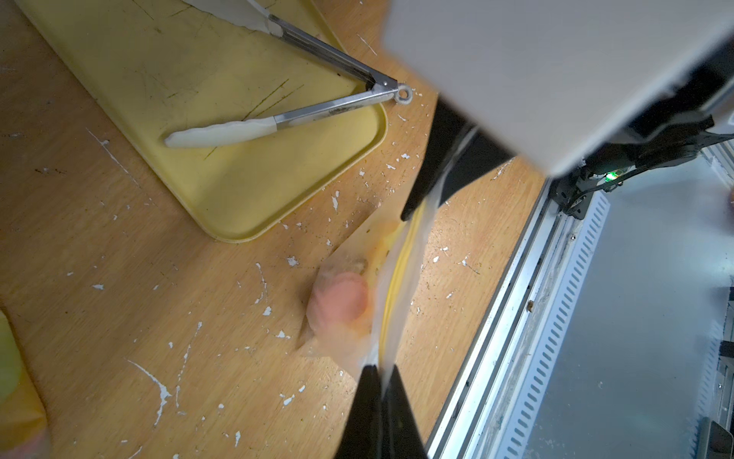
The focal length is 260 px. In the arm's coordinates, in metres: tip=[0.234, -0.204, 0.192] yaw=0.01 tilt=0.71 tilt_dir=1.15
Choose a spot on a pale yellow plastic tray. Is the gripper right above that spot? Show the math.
Pale yellow plastic tray: pixel (247, 190)
Spot straight below the gripper: (316, 315)
Offset right in the image ≈ -0.070 m
Offset up in the image ≈ 0.114 m
Image right, in the arm's axes = (cos(yaw), sin(yaw)) = (cos(0.01), sin(0.01)) = (1.000, 0.010)
Image up, in the arm's axes = (-sin(yaw), cos(yaw)) = (-0.010, 1.000)
Move = offset right × image right + offset up × image up = -0.070 × (1.000, 0.010) + 0.114 × (-0.010, 1.000) = (-0.071, 0.113) m
New position = tip + move = (0.234, -0.204) + (-0.071, 0.113) = (0.163, -0.091) m
Length of the move = √((-0.071)² + 0.113²) = 0.133 m
Lined up (within 0.02 m)? 0.133 ≥ 0.02, so no
